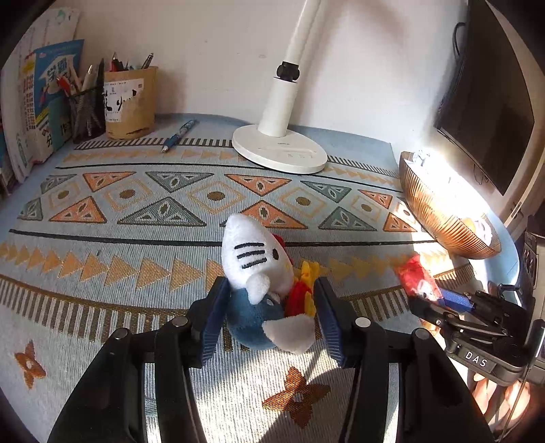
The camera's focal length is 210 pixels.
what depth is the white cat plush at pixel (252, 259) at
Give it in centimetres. Roughly 10.9 centimetres.
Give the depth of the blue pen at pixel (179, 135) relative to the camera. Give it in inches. 11.3 inches.
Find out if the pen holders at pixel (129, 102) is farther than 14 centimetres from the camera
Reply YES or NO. YES.
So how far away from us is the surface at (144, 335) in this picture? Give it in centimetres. Looks like 6.6 centimetres.
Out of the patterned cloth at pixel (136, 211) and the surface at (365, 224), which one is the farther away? It would be the surface at (365, 224).
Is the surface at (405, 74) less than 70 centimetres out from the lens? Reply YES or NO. YES.
